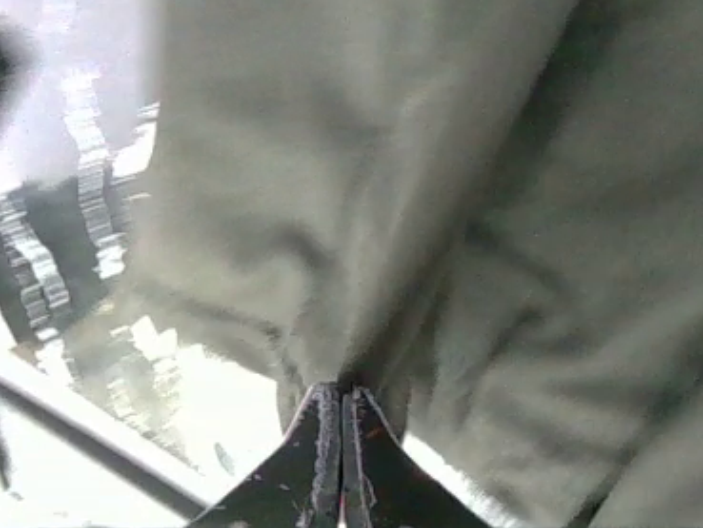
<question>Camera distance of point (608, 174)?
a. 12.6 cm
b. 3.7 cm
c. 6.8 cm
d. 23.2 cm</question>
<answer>a</answer>
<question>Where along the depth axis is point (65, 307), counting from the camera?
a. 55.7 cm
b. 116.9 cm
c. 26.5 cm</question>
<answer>c</answer>
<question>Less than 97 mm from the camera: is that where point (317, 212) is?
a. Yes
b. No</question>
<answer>b</answer>
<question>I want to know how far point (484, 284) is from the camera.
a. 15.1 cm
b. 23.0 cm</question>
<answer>a</answer>
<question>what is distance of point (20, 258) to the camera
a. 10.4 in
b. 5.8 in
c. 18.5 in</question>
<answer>a</answer>
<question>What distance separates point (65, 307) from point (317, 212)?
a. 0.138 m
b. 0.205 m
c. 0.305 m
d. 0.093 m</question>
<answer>a</answer>
